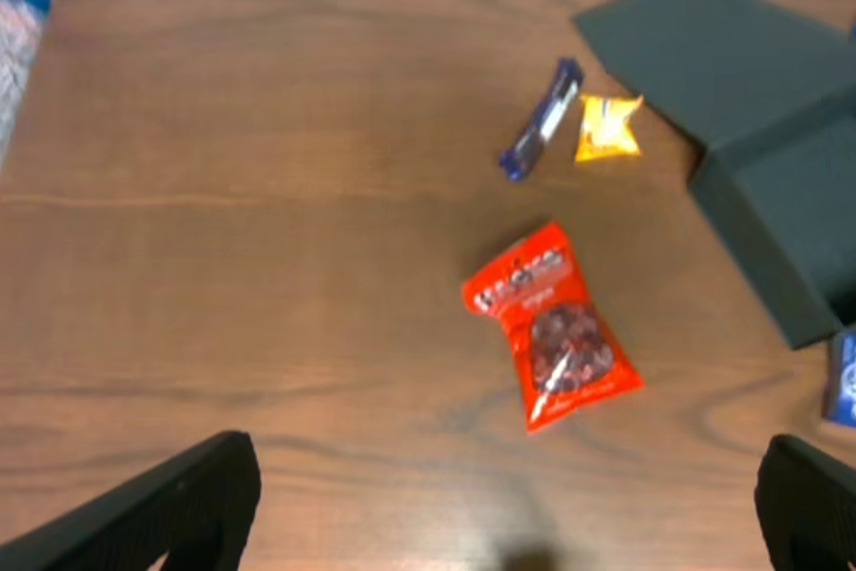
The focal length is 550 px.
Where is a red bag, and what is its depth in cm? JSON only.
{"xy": [526, 291], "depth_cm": 48.1}
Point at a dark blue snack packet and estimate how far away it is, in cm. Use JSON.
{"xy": [519, 160], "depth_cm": 53.2}
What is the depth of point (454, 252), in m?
0.535
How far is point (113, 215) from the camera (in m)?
0.566
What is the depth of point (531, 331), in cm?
47.3
